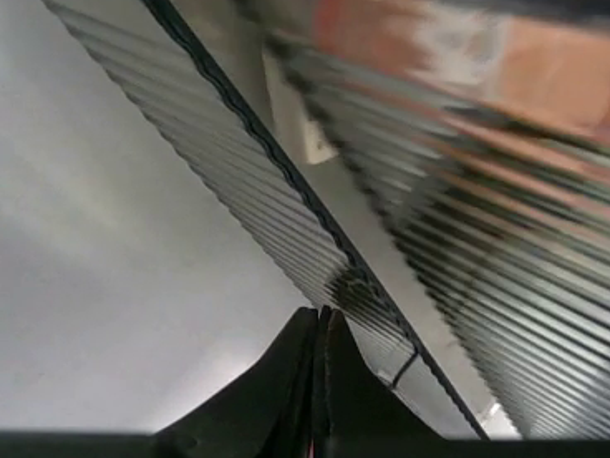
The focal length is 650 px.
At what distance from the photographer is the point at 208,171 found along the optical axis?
0.443 ft

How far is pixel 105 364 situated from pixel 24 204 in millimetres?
43

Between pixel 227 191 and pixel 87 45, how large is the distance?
0.039m

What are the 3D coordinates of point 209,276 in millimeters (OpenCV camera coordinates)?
(-22, 11, 155)

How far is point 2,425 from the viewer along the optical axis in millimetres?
136

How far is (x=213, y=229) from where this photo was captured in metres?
0.151

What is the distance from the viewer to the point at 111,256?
137 mm

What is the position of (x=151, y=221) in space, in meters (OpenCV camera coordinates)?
(-0.032, -0.001, 0.140)

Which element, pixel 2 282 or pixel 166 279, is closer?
pixel 2 282

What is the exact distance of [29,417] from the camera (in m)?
0.139

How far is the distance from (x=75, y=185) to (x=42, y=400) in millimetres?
48

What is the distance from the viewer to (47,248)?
128 millimetres

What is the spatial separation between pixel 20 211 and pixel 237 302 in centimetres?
5.9

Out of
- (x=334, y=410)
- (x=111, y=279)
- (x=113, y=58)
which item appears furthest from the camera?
(x=111, y=279)

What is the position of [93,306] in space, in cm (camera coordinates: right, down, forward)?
(-4.4, 1.6, 13.9)

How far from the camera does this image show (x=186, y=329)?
0.157 m

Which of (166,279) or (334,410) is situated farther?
(166,279)

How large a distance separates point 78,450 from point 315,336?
9.2 centimetres

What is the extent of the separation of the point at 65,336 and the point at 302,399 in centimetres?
6.7

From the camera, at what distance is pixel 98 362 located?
5.71 inches

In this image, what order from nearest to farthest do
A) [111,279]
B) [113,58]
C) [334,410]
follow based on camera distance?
[334,410]
[113,58]
[111,279]

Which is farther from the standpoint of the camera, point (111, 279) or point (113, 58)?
point (111, 279)

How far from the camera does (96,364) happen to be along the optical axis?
0.145 metres
